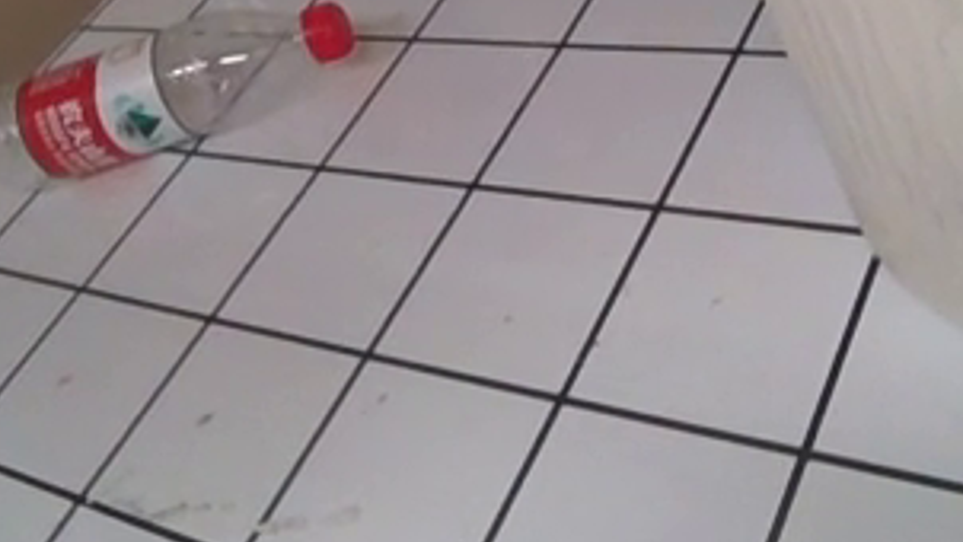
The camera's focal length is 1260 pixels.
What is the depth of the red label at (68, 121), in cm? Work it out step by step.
Real size ≈ 6.2 cm
Edges: (48, 71), (91, 174)
Size in the image = √((91 - 48)² + (174 - 71)²) = 112 px
Depth = focal length × real size / size in the image = 1260 × 6.2 / 112 = 69.8 cm
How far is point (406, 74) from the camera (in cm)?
68.9
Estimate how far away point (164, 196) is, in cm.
69.2
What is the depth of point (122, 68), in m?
0.688
